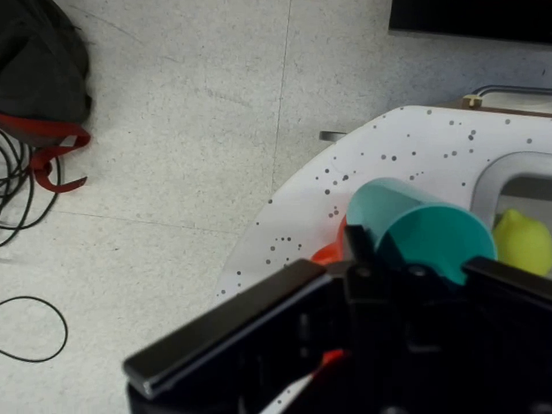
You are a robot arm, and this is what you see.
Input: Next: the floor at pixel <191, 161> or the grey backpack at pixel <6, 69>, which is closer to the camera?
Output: the grey backpack
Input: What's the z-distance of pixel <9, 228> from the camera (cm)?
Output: 91.4 centimetres
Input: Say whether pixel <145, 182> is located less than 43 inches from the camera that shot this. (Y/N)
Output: Y
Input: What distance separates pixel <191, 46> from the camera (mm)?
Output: 815 millimetres
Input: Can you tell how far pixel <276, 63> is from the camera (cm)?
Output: 80.1 centimetres
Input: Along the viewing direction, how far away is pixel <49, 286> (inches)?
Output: 36.4 inches
